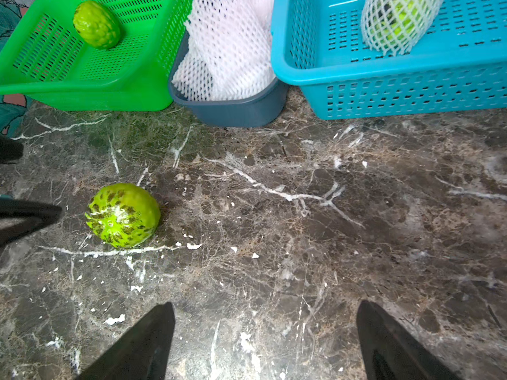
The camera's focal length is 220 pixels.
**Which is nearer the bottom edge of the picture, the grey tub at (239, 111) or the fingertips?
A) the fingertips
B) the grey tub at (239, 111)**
A

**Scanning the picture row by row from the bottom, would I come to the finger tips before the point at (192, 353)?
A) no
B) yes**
A

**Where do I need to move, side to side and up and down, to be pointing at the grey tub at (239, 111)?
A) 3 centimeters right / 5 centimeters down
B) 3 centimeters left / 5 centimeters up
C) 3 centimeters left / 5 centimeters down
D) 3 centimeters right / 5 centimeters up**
B

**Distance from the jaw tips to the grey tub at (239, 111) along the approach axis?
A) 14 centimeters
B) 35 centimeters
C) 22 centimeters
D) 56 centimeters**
C

